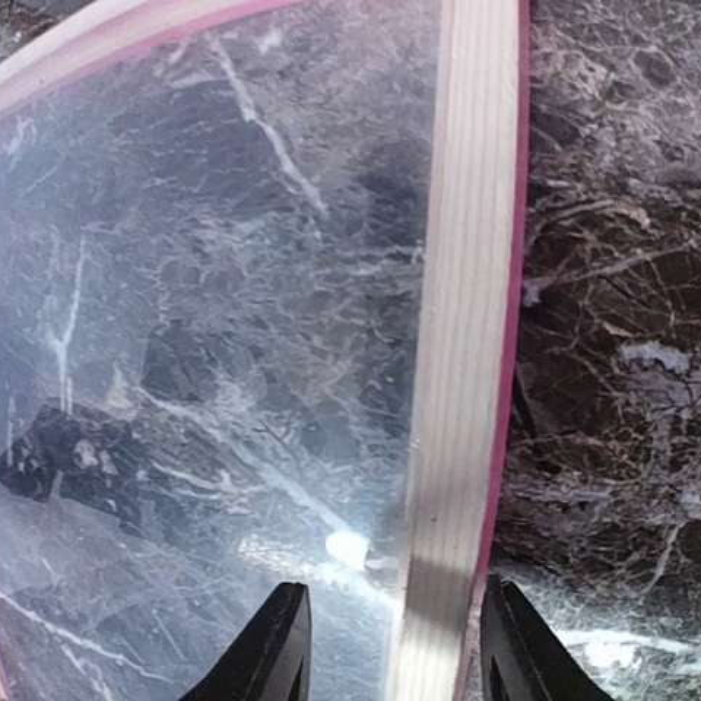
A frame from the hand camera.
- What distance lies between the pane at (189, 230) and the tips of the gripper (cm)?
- About 11.8 cm straight-line.
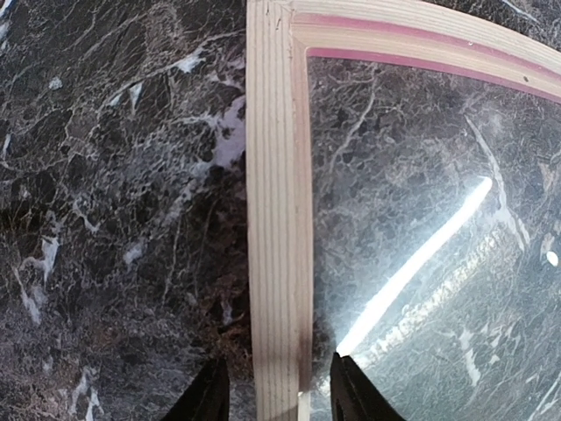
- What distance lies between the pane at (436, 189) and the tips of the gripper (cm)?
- About 8.9 cm straight-line.
